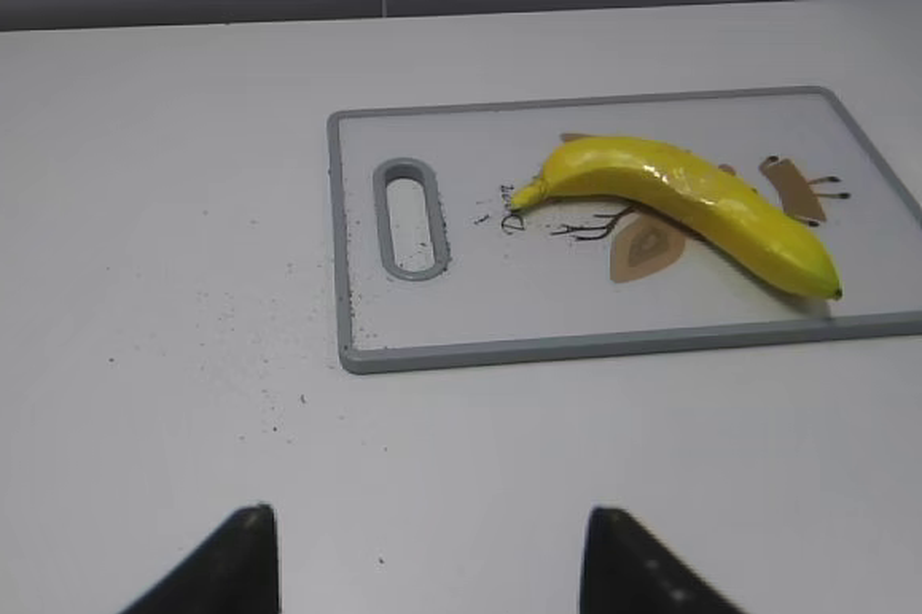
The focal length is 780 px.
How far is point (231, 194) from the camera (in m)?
0.507
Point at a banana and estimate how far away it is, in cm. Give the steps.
Location: (661, 175)
Opposite edges: (545, 164), (824, 246)
Size in the image = √((824 - 545)² + (246 - 164)²) = 291 px
Physical size ≈ 16.1 cm
Depth = focal length · physical size / size in the image = 780 · 16.1 / 291 = 43.2 cm
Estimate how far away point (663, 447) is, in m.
0.379
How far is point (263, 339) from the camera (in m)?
0.430
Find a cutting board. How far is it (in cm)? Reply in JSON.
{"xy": [446, 282], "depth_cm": 44.8}
